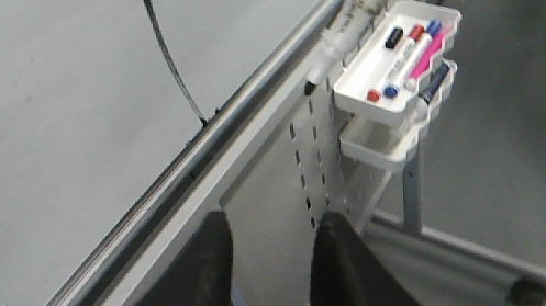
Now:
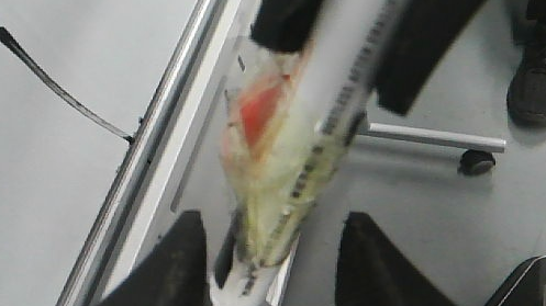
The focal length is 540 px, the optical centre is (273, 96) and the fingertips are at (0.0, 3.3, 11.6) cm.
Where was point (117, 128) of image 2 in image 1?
[197, 107]
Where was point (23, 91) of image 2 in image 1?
[142, 43]
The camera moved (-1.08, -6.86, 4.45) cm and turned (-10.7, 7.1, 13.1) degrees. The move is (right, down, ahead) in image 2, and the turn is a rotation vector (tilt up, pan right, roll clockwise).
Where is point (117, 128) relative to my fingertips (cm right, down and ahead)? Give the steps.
Same point in image 1: (197, 107)
Lens distortion: small
With the camera's turn undone = (197, 107) rotated by (10.7, -7.1, -13.1) degrees = (119, 31)
Disparity in y = 31 - 128 = -97 px
Pixels from centre = 31 - 96 = -65 px
Depth = (focal length * move down - pixels from centre * move ahead) / disparity = (540 * (-6.86) - (-65) * 4.45) / (-97) = (-3704.4 - (-289.25)) / (-97) = -3415.15 / (-97) = 35.2 cm
Right of the camera = (x - centre x) * depth / focal length = (117 - 273) * 35.2 / 540 = -10.2 cm
Down from the camera = (y - centre y) * depth / focal length = (128 - 96) * 35.2 / 540 = 2.1 cm
From the fingertips = (right, down, depth) - fingertips = (-10.2, 2.1, 35.2) - (0.0, 3.3, 11.6) = (-10.2, -1.2, 23.6) cm
Between the fingers? no
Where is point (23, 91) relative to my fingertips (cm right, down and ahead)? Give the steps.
Same point in image 1: (142, 43)
Lens distortion: small
With the camera's turn undone = (142, 43) rotated by (10.7, -7.1, -13.1) degrees = (42, -24)
Disparity in y = -24 - 91 = -115 px
Pixels from centre = -24 - 96 = -120 px
Depth = (focal length * move down - pixels from centre * move ahead) / disparity = (540 * (-6.86) - (-120) * 4.45) / (-115) = (-3704.4 - (-534)) / (-115) = -3170.4 / (-115) = 27.6 cm
Right of the camera ≈ -12.6 cm
Down from the camera ≈ -0.3 cm
From the fingertips = (right, down, depth) - fingertips = (-12.6, -0.3, 27.6) - (0.0, 3.3, 11.6) = (-12.6, -3.6, 16.0) cm
Between the fingers? no
